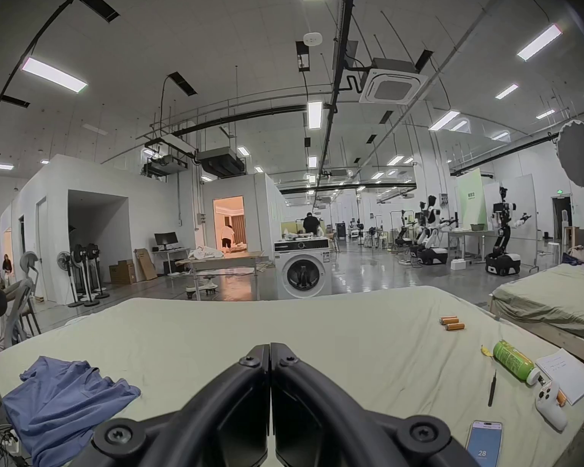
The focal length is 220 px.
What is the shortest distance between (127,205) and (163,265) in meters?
2.151

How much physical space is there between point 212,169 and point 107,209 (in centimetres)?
351.9

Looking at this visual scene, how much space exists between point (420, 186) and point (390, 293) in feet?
22.796

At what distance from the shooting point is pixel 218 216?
25.714ft

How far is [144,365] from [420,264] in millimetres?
5401

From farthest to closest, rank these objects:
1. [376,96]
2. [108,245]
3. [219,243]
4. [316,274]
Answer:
[219,243] > [108,245] > [376,96] > [316,274]

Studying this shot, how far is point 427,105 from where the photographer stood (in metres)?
6.126

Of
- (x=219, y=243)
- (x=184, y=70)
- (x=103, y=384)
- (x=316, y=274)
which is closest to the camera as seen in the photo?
(x=103, y=384)

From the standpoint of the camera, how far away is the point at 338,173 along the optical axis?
8563 millimetres

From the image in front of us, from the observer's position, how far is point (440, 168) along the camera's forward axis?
606.9 cm

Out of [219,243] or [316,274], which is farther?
[219,243]

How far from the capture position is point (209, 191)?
744.4cm

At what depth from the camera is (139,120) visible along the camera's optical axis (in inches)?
220.51

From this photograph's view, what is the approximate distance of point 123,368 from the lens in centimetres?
43.9

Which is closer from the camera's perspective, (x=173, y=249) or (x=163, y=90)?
(x=163, y=90)

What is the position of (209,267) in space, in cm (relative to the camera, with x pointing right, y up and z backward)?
(-93.6, -38.6, -232.4)

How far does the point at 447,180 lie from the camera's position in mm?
6026

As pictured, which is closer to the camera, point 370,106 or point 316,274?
point 316,274

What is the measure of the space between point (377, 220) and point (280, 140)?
5335mm

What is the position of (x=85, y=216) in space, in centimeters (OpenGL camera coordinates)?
(-653.1, 71.5, -478.0)

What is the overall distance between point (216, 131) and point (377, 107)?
6201mm

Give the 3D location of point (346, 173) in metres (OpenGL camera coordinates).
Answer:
(2.246, 2.440, -8.507)

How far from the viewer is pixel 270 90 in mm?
5670
